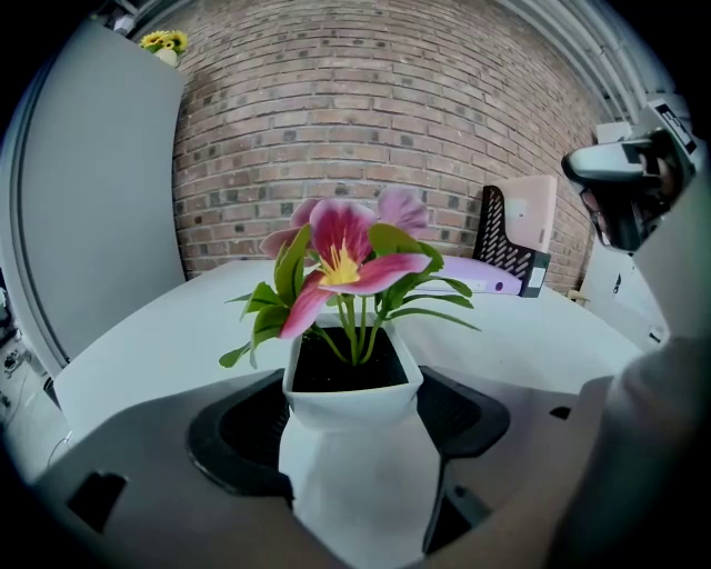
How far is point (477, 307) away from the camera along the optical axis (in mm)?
297

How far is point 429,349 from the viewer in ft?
0.664

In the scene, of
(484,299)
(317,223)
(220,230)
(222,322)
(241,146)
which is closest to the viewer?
(317,223)

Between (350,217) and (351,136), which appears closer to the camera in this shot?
(350,217)

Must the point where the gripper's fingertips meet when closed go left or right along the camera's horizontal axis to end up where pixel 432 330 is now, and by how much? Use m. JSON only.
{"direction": "right", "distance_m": 0.108}

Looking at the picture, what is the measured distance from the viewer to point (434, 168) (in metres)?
0.461

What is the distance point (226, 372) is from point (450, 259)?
605 millimetres

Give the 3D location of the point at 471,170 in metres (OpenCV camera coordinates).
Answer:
(0.408, -0.406, 0.460)

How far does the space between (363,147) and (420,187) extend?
220 mm

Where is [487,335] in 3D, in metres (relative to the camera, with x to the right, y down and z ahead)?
(0.207, 0.081, 0.222)

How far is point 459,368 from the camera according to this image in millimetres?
170

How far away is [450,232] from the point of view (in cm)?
54.8

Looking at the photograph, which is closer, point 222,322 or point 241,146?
point 222,322

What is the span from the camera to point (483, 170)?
0.459 meters

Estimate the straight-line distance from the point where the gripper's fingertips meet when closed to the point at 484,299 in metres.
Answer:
0.360

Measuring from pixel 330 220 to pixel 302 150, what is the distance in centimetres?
51.7

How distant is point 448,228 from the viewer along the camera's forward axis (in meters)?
0.541

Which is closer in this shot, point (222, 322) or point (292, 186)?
point (222, 322)

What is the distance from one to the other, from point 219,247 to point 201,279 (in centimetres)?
20.5

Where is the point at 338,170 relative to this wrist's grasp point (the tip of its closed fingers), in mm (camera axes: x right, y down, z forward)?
(-65, -402, 345)

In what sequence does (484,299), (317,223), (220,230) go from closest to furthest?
(317,223), (484,299), (220,230)

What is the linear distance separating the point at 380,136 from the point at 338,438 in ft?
2.189

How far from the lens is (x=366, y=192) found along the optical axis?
48.7 cm

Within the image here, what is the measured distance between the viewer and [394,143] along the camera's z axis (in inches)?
16.85

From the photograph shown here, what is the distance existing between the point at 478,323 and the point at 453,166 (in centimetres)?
53.0

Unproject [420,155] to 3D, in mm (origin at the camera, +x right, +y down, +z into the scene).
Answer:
(205, -417, 443)
